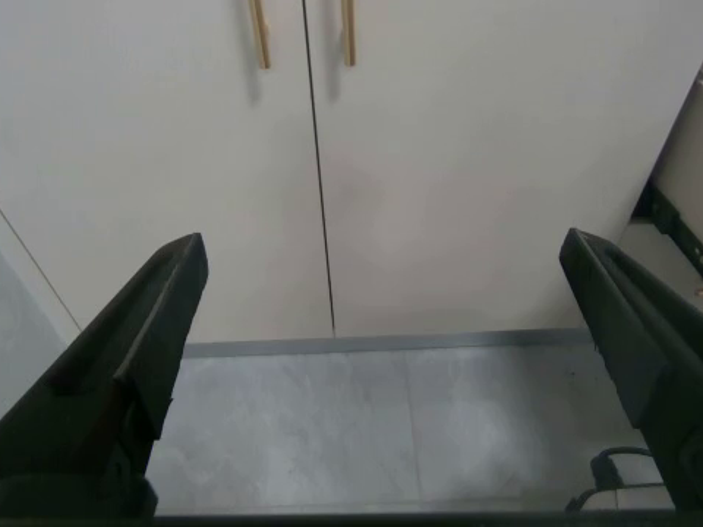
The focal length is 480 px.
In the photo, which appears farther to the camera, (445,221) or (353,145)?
(445,221)

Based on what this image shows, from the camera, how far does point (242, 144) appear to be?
52.2cm

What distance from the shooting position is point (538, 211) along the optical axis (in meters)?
0.61

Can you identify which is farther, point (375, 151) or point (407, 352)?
point (407, 352)

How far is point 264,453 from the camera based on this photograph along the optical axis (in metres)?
0.74

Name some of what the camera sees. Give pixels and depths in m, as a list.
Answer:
- cabinet doors [327,160]: 0.541 m

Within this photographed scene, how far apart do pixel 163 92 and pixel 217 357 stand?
1.695ft

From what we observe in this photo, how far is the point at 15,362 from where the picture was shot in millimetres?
622

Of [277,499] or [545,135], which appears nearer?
[545,135]

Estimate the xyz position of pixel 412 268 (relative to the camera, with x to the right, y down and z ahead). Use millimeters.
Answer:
(83, 7, 665)

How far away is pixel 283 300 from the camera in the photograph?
2.287 ft

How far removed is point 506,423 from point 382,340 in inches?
9.62

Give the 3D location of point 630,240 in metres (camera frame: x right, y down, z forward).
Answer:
(0.379, -0.031, 0.647)

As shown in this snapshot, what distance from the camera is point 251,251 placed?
627 millimetres

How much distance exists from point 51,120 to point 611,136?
0.61 metres

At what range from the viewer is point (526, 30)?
0.46 m

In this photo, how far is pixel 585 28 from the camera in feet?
1.50
